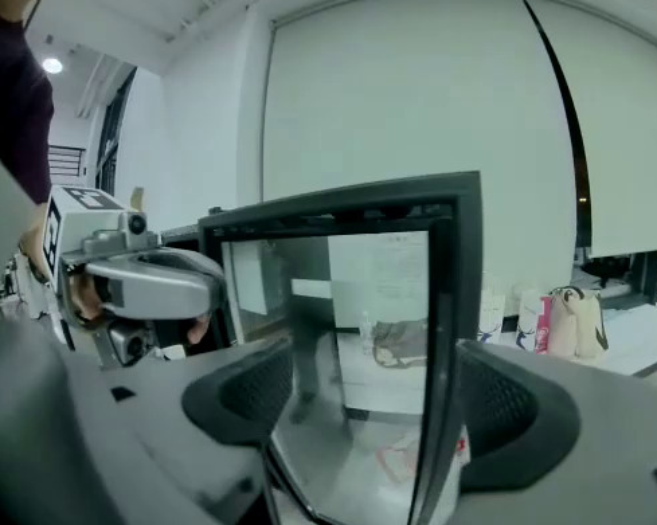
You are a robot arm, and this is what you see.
> distance from camera to the surface at (x=534, y=171)? Tell me briefly.
Estimated at 61.8 cm.
> Tell me how far into the scene the surface at (x=521, y=232) sits, measured from the camera. Tell me briefly.
Estimated at 71.1 cm.
> Estimate the distance between the camera and the surface at (x=460, y=164). Tell me briefly.
The depth is 76.4 cm.
